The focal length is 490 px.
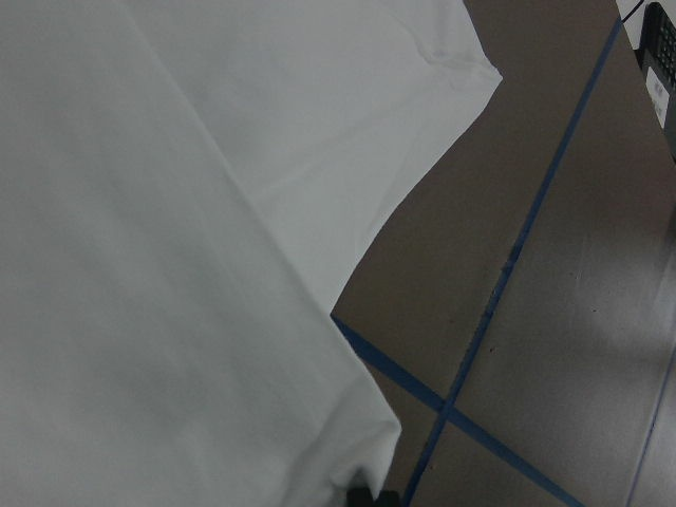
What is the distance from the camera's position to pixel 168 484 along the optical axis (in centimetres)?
20.1

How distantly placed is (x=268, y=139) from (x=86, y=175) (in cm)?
8.2

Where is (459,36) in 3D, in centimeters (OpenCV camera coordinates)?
(7.7, -14.0, 31.3)

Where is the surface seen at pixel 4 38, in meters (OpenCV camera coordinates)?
(-0.112, -0.073, 0.163)

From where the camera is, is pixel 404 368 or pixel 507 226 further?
pixel 507 226

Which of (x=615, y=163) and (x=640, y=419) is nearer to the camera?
(x=615, y=163)

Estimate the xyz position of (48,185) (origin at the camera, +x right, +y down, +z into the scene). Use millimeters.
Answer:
(-103, -25, 173)

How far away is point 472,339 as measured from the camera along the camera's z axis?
1.157ft

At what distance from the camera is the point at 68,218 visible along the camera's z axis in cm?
17.7

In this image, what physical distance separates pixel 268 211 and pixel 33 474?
0.454 ft

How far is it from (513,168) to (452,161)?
0.238ft

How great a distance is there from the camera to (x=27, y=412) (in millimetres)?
175

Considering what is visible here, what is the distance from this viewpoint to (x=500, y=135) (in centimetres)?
35.5

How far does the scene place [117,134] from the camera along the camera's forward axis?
0.597 feet

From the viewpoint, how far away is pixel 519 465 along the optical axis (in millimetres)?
409

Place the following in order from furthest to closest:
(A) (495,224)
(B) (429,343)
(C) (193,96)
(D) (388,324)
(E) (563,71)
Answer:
(E) (563,71), (A) (495,224), (B) (429,343), (D) (388,324), (C) (193,96)

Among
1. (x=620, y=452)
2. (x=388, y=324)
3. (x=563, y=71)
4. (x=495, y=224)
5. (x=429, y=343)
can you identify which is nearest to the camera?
(x=388, y=324)

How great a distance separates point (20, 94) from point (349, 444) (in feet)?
0.57

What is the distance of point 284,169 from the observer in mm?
236

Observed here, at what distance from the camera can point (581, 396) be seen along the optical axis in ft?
1.55

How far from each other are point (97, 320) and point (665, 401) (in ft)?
2.30

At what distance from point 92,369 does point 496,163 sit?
29.0 cm
